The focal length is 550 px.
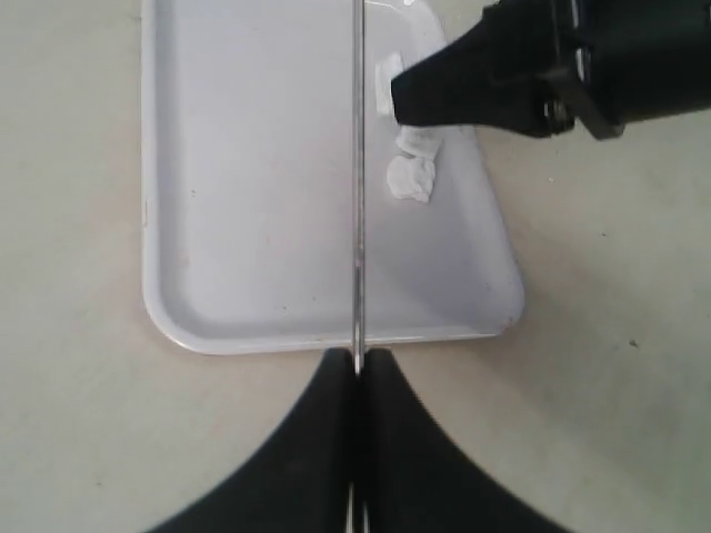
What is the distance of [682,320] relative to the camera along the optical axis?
34.3cm

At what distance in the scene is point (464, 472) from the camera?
73 millimetres

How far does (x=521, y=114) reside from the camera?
0.216 m

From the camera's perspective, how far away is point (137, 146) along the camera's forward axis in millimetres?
275

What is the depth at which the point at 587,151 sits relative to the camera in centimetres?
39.0

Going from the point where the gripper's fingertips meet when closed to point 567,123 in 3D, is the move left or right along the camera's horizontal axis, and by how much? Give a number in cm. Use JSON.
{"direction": "right", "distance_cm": 8.2}

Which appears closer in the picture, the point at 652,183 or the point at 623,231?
the point at 623,231

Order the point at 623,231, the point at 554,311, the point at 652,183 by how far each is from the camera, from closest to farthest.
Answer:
the point at 554,311 < the point at 623,231 < the point at 652,183

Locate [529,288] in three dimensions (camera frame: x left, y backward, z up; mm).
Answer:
(-101, -315, -27)

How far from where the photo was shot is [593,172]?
382 millimetres

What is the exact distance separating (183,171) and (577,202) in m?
0.248

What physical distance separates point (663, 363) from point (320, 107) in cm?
25.1

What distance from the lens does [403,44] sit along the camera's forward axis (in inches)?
14.84

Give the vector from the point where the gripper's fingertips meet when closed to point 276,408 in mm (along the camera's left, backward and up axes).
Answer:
(35, -118, -40)

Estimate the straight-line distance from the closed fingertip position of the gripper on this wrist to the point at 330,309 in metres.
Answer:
0.148

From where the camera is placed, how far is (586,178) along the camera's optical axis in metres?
0.376

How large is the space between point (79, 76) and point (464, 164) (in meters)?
0.220

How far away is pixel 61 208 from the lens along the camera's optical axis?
24.8 centimetres

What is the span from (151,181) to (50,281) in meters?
0.062

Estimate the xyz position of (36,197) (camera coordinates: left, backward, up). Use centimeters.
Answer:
(14.2, -24.6, 2.0)

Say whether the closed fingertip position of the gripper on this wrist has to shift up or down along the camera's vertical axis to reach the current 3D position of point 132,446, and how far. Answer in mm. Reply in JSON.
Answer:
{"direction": "down", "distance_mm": 48}

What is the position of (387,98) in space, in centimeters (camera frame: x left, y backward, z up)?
(-2.1, -34.6, 9.1)

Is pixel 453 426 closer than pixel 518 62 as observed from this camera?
No

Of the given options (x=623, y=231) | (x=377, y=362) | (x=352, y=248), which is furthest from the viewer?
(x=623, y=231)

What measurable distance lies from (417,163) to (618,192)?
0.505 feet

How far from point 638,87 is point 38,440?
0.244 meters
